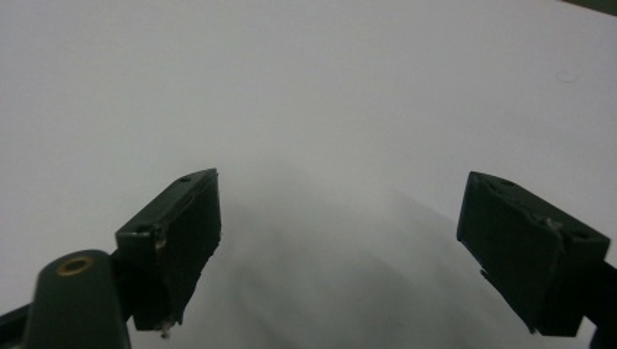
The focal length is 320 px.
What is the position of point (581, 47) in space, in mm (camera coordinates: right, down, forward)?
(234, -109, 269)

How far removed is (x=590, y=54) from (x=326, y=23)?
0.727 ft

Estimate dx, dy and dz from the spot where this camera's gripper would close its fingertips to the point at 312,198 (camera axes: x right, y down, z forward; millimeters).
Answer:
(-7, 5, 33)

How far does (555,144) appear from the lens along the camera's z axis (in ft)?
0.61

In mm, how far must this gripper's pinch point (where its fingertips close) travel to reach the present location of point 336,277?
36

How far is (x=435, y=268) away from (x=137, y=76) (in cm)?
18.8

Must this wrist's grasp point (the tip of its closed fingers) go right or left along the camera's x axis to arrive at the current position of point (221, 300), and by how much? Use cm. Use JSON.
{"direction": "left", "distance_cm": 4.0}

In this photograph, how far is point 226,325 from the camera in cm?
10.9

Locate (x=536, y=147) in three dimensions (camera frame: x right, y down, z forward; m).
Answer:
(0.134, -0.016, 0.184)

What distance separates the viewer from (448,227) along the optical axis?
144 millimetres

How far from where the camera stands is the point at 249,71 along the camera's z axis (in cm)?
19.8

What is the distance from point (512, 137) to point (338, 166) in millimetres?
112

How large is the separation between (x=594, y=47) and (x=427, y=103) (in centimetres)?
19.8

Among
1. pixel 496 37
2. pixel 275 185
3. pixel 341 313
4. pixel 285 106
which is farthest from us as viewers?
pixel 496 37

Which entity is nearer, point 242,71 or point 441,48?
point 242,71

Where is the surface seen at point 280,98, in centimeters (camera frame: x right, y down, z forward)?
(-1.6, -4.5, 18.5)

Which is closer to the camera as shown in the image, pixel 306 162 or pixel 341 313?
pixel 341 313

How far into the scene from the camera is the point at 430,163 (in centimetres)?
16.7

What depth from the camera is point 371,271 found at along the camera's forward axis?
0.13 meters

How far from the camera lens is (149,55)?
0.20 meters

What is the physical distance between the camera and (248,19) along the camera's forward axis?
0.775 feet

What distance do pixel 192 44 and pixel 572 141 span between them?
0.25 m

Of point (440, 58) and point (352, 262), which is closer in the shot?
point (352, 262)

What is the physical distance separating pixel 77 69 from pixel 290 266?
0.17m

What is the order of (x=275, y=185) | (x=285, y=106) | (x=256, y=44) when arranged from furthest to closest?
(x=256, y=44), (x=285, y=106), (x=275, y=185)

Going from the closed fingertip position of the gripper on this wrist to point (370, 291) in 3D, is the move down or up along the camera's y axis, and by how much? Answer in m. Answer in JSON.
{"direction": "down", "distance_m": 0.039}

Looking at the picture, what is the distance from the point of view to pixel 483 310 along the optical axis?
12.2 cm
